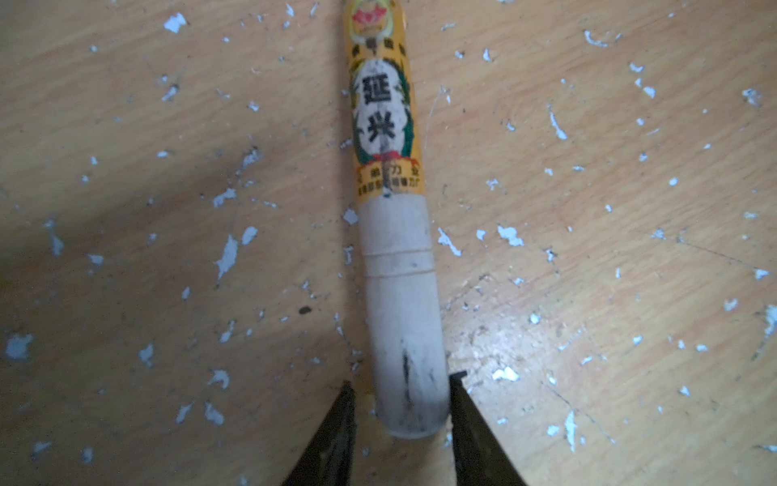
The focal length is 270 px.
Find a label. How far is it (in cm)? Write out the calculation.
Pixel: (387, 147)
Edge pixels: (350, 102), (414, 95)
Size in the image = √((414 − 350)² + (102 − 95)²) = 64 px
Actual size ≈ 2.0 cm
Distance = focal length × actual size / size in the image = 270 × 2.0 / 64 = 8.4 cm
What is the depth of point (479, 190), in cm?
10.4
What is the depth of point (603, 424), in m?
0.11
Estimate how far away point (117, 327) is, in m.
0.09
